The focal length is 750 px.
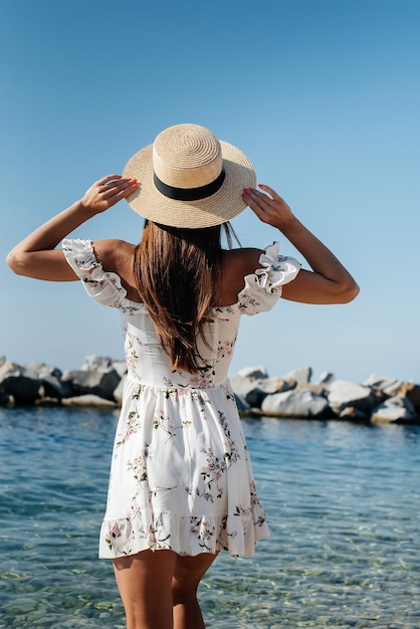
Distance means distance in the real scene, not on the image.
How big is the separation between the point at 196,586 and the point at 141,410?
637 millimetres

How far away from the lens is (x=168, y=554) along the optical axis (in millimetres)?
2207

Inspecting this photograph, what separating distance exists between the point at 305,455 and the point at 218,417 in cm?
822

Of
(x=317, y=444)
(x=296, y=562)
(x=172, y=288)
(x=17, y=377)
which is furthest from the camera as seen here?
(x=17, y=377)

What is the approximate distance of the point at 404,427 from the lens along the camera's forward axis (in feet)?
47.4

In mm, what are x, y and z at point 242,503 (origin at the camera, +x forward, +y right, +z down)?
(2289, 100, 579)

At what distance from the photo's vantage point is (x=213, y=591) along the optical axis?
445 cm

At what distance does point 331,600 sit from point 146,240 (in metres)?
2.99

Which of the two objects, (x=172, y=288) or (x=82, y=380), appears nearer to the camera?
(x=172, y=288)

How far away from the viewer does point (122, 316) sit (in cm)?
229

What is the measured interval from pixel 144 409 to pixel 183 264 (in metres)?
0.46

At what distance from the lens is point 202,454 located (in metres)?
2.22

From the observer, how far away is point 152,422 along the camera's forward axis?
2266 millimetres

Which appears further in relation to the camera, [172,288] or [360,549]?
[360,549]

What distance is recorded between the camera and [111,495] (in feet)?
7.43

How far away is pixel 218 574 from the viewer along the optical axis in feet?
15.6

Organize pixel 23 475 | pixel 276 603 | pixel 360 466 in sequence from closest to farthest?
1. pixel 276 603
2. pixel 23 475
3. pixel 360 466

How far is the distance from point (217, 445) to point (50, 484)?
5.28 meters

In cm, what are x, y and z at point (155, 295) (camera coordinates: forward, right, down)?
(217, -16, -5)

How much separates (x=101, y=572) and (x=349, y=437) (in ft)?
27.6

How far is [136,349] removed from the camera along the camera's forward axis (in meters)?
2.30

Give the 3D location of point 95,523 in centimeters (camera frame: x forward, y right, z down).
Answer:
(588, -90, 164)

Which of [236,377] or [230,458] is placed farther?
[236,377]
